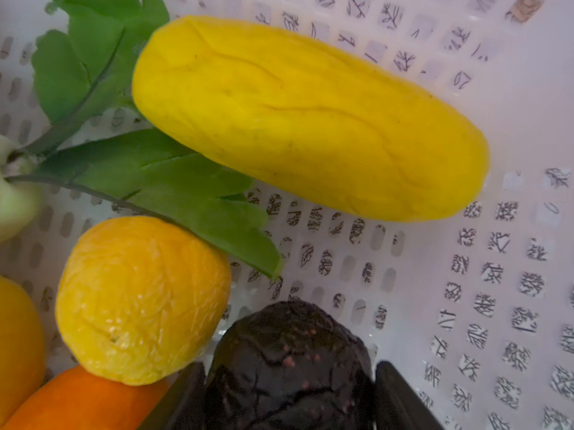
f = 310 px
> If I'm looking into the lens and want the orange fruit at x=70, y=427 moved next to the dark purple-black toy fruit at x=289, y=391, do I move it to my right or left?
left
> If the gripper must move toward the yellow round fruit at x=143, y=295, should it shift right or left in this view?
left
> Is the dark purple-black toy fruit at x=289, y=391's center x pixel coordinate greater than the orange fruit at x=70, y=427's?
yes
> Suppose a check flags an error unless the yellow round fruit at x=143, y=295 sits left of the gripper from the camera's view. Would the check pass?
yes
